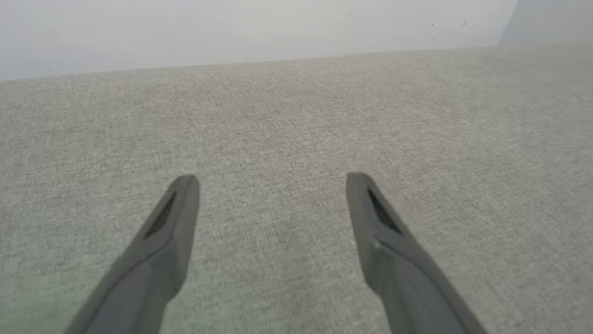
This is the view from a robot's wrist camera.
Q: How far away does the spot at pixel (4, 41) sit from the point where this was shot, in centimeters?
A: 32.4cm
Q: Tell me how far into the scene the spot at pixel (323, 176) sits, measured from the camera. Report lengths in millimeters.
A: 178mm
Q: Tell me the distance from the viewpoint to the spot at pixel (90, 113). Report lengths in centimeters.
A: 19.7cm
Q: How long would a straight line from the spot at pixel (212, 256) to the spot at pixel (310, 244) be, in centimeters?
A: 3.8cm
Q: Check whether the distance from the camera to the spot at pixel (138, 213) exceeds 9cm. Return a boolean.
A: true
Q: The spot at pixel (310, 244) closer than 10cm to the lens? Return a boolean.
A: false
